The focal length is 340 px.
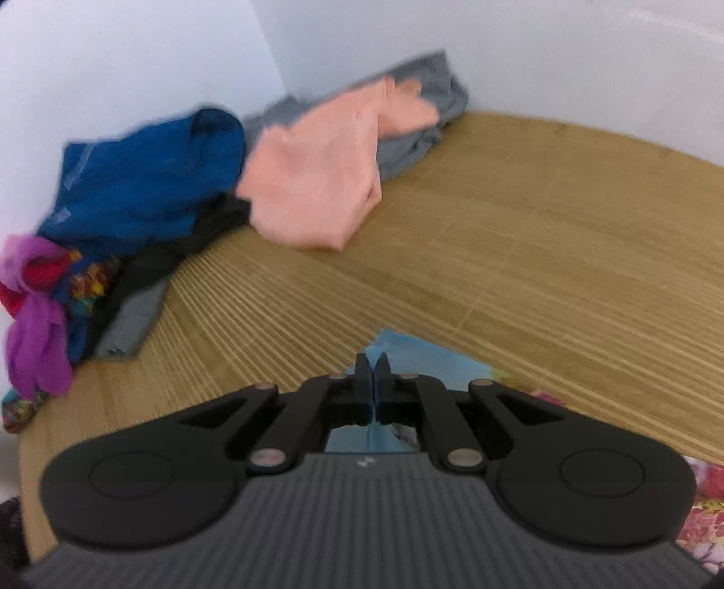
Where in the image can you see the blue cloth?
[416,358]

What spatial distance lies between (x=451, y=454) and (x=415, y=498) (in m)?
0.014

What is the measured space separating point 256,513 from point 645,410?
0.218m

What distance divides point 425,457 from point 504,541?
24 millimetres

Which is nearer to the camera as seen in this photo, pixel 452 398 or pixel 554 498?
pixel 554 498

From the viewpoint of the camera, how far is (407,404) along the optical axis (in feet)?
0.324

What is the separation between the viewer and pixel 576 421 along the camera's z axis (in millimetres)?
65

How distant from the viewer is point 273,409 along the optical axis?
87 millimetres

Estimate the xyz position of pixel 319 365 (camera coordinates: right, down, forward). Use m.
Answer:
(-0.038, 0.044, 0.256)

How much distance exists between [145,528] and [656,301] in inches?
12.19

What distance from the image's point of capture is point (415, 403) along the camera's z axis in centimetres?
9.8

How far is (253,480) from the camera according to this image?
0.053m

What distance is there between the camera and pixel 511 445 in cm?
6.3

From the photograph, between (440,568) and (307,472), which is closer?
(440,568)

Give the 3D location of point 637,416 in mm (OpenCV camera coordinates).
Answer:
(164, 66, 149)

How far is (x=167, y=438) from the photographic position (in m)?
0.060

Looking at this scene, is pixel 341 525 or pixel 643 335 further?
pixel 643 335

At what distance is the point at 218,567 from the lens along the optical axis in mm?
33
